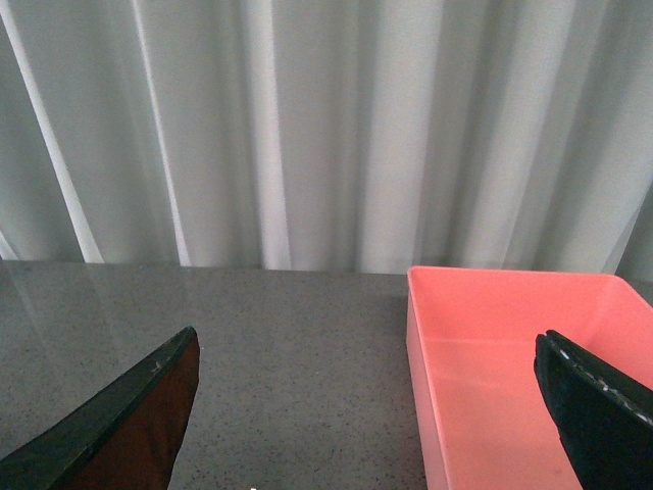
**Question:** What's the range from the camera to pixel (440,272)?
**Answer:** 19.6 inches

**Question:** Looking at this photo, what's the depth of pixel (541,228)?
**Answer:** 26.2 inches

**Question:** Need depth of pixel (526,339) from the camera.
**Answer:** 21.1 inches

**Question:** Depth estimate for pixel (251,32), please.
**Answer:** 20.2 inches

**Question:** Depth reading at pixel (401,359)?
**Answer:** 20.0 inches

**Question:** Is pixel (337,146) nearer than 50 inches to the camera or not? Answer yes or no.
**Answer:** yes

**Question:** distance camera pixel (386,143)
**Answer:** 22.8 inches

